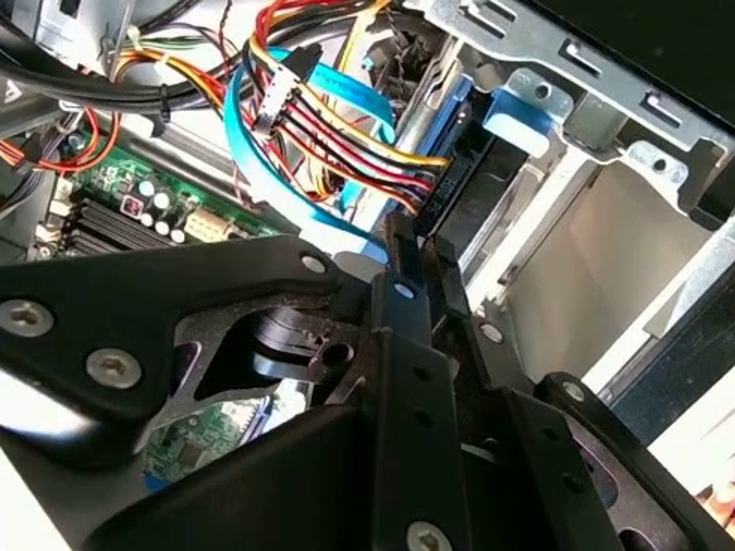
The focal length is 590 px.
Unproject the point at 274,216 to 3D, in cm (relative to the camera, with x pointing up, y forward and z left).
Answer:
(3.3, 33.1, 5.1)

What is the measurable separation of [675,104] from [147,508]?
0.436ft

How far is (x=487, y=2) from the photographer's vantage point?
0.128 m

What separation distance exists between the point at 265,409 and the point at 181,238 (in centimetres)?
12.6

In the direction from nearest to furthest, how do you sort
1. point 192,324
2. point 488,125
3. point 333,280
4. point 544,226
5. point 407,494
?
point 407,494 < point 192,324 < point 333,280 < point 488,125 < point 544,226

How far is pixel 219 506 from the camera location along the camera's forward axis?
65 millimetres

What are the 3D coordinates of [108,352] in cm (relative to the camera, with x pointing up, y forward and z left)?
(-1.0, 7.4, 3.2)

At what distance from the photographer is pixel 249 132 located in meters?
0.152

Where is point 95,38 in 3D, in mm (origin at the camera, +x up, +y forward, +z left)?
(98, 249, 113)

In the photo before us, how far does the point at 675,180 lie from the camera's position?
0.151 m

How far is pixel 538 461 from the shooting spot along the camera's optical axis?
8.4 centimetres

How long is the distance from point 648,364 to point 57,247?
0.999 ft

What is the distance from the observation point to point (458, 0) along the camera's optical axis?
0.129 metres

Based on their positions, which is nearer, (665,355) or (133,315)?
(133,315)

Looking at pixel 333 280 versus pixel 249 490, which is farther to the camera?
pixel 333 280

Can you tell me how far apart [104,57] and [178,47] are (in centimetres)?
4.0

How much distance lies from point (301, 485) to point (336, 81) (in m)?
0.157

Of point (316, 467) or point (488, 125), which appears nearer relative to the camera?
point (316, 467)

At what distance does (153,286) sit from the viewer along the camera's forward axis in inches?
3.51

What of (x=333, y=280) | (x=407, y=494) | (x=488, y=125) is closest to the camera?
(x=407, y=494)

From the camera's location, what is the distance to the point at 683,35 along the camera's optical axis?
4.82 inches

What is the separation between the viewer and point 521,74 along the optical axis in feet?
0.470

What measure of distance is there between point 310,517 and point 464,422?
4.6 centimetres
